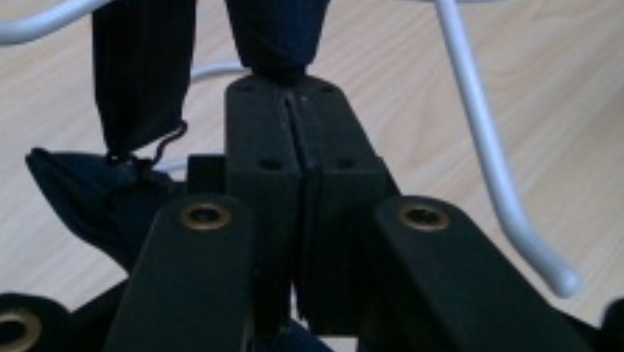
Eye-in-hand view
Does the point at (611, 37) appear closer to the camera than the point at (432, 319) in this picture? Yes or no? -> No
Let me know the depth of the point at (317, 222). Measure in cm. Digits only. -> 8.7
How far is the point at (281, 300) from me, looking through this camera (cm)? Digits only. -> 9.1
When you look at this picture and think about how far things are from the camera, which would you say is nearer, the point at (485, 275) or the point at (608, 174)? -> point at (485, 275)
How far does the camera sit from the point at (398, 90) (cm)? Digits only. -> 36.5
